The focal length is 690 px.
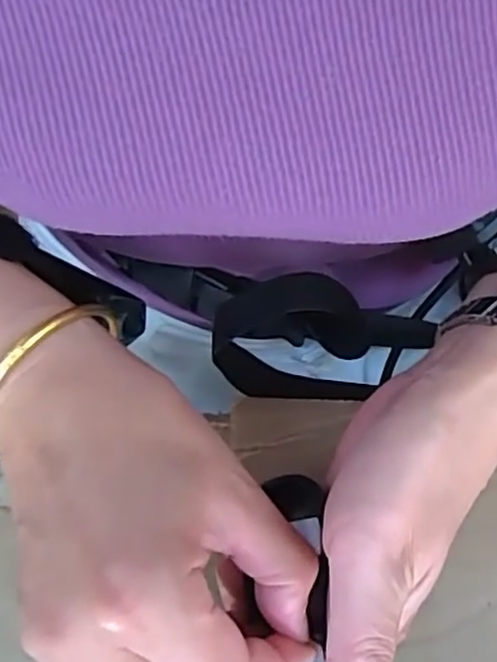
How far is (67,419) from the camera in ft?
0.73

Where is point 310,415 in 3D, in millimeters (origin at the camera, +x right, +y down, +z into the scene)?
(31, 42, 334)

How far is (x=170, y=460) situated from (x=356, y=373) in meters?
0.18

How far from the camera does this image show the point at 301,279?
327 millimetres

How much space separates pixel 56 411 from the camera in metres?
0.23

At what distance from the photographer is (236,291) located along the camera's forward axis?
1.102 feet

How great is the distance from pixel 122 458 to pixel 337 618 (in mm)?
82

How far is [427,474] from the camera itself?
213 millimetres

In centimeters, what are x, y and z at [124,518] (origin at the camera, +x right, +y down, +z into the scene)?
(-3.4, 5.4, 20.1)

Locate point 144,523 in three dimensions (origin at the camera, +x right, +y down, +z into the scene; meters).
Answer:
(-0.029, 0.056, 0.201)

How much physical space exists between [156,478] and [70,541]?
0.097 feet

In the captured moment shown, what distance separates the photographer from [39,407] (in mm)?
228

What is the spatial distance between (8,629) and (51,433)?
0.502 ft

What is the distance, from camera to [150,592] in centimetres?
19.0

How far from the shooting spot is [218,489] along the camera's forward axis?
0.23 metres

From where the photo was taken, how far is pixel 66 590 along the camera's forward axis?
0.20 metres
